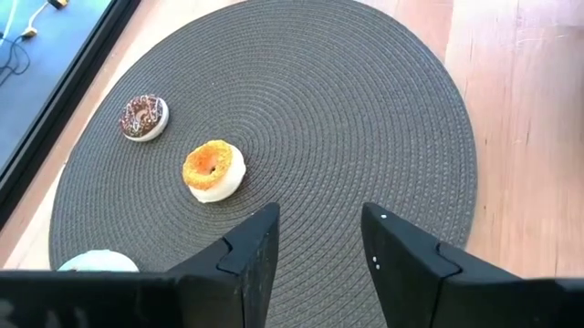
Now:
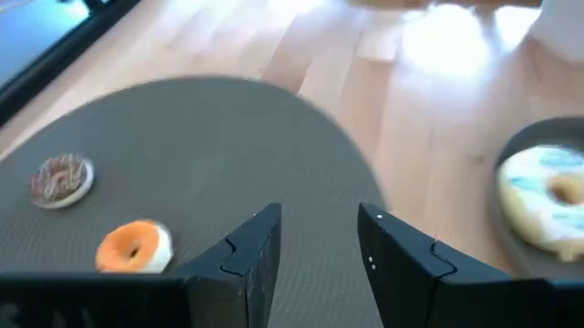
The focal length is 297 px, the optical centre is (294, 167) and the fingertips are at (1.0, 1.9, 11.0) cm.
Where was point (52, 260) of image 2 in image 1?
[149, 181]
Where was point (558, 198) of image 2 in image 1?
out of view
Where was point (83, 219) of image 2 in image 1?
[167, 146]
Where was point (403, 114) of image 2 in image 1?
out of view
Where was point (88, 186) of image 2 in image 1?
[165, 119]
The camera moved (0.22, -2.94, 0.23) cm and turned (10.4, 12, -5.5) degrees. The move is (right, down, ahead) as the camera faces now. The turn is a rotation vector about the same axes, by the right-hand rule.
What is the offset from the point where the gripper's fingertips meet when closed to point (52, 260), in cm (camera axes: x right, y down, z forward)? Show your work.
Match in image 1: (149, 181)
Lens distortion: small
Without the rotation = (149, 181) rotated by (-10.4, -12, 5.5) degrees = (53, 222)
Disparity in y = 222 - 260 = -38 px
Pixels from centre = 222 - 167 = 55 px
Depth = (focal length * move down - pixels from centre * move ahead) / disparity = (297 * (-2.94) - 55 * 0.23) / (-38) = (-873.18 - 12.65) / (-38) = -885.83 / (-38) = 23.3 cm
Right of the camera ~ -19.3 cm
Down from the camera ~ 7.4 cm
From the fingertips = (right, down, depth) - fingertips = (-19.3, 7.4, 23.3) - (1.0, 1.9, 11.0) = (-20.3, 5.5, 12.3) cm
Between the fingers? no
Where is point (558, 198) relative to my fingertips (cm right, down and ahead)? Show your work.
Match in image 1: out of view, so can't triangulate
Depth by eye ~ 21.2 cm
Right of the camera ~ 19.2 cm
Down from the camera ~ 2.2 cm
From the fingertips = (right, down, depth) - fingertips = (19.2, 2.2, 21.2) - (1.0, 1.9, 11.0) = (18.2, 0.3, 10.2) cm
Between the fingers? no
